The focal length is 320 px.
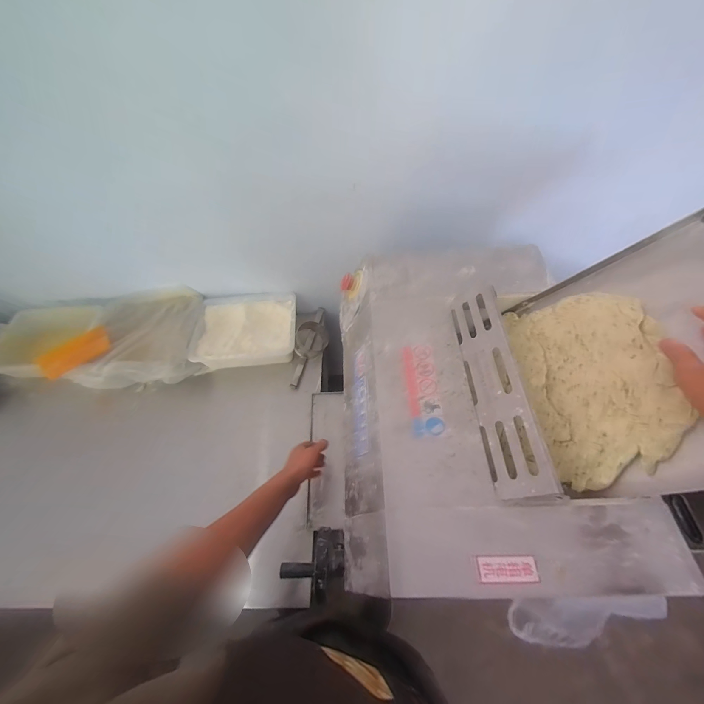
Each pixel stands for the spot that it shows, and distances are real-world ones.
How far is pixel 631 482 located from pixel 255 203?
47.32 inches

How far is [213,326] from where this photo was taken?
1019 mm

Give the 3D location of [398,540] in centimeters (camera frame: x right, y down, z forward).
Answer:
(5.7, 23.3, 39.2)

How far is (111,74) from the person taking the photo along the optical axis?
600 millimetres

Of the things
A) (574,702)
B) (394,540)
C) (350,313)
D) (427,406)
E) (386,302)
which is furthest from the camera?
(574,702)

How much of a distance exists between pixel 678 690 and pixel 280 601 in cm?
156.6

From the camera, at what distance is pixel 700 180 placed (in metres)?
0.747

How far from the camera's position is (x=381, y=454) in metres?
0.446

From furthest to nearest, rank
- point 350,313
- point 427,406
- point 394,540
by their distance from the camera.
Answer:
point 350,313 > point 427,406 > point 394,540

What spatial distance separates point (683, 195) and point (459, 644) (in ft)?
5.290

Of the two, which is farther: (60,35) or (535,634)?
(535,634)

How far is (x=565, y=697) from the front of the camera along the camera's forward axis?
1.099 metres

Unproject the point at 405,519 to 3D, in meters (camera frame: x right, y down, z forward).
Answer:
(0.068, 0.214, 0.405)

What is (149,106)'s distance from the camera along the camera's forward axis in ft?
2.284

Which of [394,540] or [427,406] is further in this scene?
[427,406]

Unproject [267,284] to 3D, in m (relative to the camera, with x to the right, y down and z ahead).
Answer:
(-0.339, -0.270, 1.276)

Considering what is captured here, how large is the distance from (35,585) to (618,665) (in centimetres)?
204.1

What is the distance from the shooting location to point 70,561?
1.035 m

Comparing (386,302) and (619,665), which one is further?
(619,665)

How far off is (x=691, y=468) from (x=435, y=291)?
16.41 inches

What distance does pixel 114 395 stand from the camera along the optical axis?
40.86 inches

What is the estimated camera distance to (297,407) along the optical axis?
958 mm

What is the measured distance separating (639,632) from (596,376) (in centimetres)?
147.5
